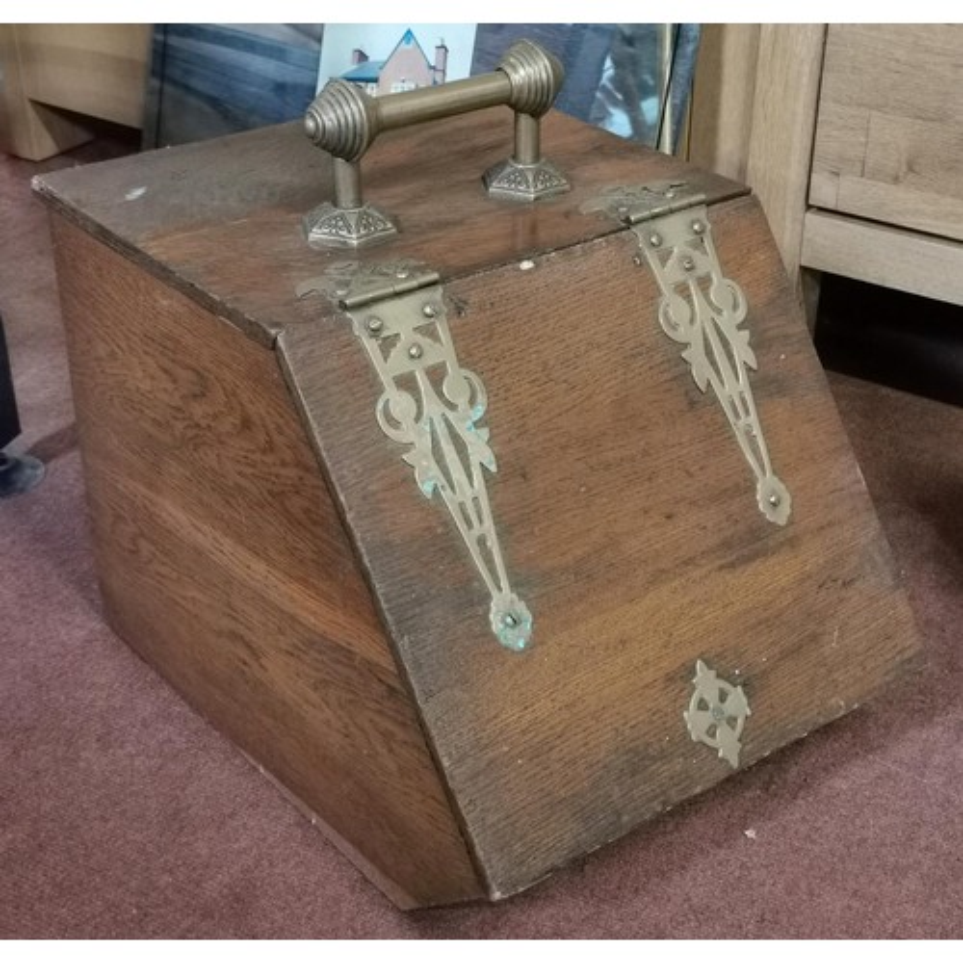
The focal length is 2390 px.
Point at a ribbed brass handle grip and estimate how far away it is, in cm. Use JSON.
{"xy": [390, 112], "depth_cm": 118.5}
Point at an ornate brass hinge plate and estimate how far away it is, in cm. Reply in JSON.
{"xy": [432, 409], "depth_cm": 115.0}
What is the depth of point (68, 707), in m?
1.32
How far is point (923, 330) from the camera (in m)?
1.63
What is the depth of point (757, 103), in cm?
154.5
